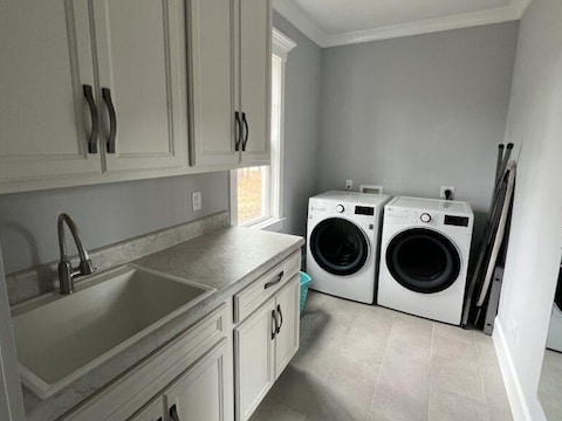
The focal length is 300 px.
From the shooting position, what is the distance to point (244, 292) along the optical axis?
1.36 meters

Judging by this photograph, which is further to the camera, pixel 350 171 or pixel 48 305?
pixel 350 171

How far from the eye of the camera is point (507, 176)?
2419 millimetres

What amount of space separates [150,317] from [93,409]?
547mm

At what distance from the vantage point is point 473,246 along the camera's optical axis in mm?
2957

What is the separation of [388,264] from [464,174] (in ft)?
3.92

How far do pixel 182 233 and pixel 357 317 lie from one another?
5.84 feet

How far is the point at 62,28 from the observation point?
33.8 inches

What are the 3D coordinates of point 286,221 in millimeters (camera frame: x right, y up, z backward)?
(52, -102, -3043)

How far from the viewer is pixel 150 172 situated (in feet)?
3.90

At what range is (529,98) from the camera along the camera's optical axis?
200 cm

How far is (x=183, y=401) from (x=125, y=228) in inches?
31.0

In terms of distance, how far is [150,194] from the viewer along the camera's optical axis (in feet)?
5.09

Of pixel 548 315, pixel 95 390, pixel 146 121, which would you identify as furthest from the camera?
pixel 548 315

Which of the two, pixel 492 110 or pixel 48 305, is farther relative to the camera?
pixel 492 110

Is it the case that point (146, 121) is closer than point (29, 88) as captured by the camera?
No

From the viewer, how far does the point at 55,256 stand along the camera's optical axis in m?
1.19

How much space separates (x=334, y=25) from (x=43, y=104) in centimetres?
291

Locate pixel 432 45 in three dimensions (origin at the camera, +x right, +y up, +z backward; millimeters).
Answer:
(1470, 1613, -2887)

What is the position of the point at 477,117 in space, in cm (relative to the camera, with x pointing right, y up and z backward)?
(184, 88, -283)

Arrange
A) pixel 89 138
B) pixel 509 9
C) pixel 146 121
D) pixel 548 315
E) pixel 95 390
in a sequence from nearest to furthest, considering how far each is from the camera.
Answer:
pixel 95 390, pixel 89 138, pixel 146 121, pixel 548 315, pixel 509 9

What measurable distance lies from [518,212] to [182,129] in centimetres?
227

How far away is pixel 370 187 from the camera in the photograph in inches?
133
